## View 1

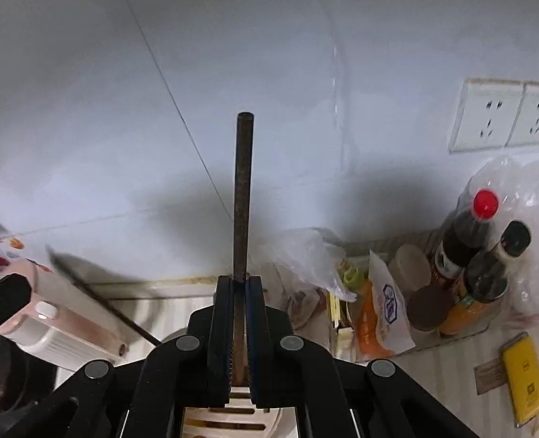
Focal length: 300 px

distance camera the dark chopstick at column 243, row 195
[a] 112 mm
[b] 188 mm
[a]
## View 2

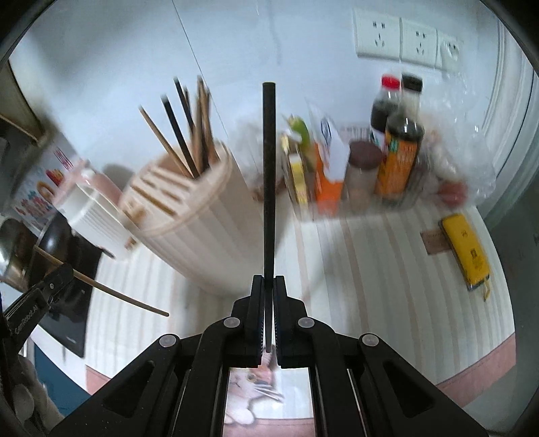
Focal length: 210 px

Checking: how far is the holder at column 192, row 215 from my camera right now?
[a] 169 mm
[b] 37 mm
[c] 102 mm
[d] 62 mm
[a]
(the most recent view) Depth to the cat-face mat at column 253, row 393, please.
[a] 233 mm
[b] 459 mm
[a]
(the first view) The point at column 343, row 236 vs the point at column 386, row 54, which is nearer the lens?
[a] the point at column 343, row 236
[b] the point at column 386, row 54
[b]
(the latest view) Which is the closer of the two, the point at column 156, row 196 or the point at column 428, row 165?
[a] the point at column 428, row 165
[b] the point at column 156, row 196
[b]
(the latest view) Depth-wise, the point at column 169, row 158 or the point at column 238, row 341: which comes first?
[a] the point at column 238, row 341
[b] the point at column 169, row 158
[a]
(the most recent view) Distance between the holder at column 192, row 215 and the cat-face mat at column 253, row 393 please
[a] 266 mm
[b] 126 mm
[a]
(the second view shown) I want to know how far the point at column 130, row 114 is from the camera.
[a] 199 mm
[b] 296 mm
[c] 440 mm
[b]
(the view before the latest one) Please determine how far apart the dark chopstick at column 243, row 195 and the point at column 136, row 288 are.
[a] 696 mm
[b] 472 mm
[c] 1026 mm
[b]
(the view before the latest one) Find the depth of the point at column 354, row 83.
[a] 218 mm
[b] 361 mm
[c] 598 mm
[a]
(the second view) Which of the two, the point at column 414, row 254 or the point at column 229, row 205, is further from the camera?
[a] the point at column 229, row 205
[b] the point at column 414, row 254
[b]
